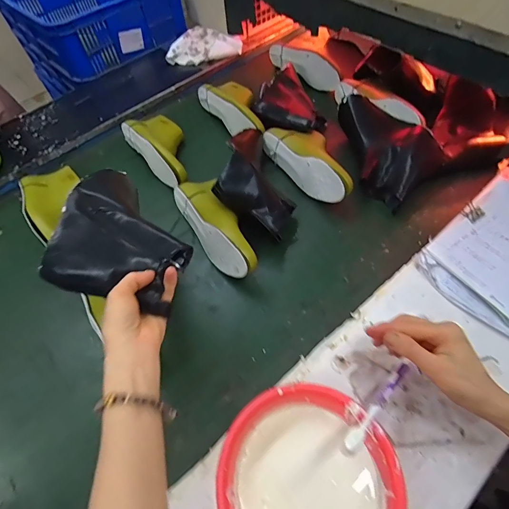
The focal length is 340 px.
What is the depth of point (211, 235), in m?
0.589
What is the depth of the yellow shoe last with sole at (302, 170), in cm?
71.1
